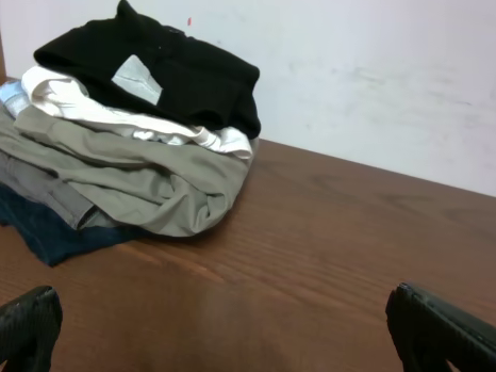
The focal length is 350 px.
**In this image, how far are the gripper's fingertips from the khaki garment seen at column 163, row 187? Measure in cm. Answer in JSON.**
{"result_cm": 22.3}

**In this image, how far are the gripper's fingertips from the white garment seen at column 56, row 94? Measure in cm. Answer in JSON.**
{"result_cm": 32.1}

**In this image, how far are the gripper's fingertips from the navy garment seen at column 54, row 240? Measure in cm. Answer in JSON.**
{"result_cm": 26.0}

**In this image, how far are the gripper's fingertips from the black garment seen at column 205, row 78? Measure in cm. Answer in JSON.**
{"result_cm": 33.2}

